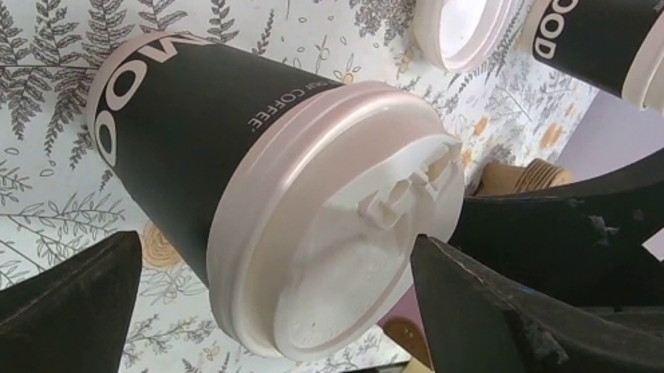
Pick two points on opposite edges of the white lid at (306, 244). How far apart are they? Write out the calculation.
Real size ≈ 8.1 cm
Edge pixels: (233, 336), (424, 101)
Apparent size = √((424 - 233)² + (336 - 101)²) = 303 px
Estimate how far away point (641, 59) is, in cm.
38.9
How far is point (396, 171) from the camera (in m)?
0.138
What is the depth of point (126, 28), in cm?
19.7
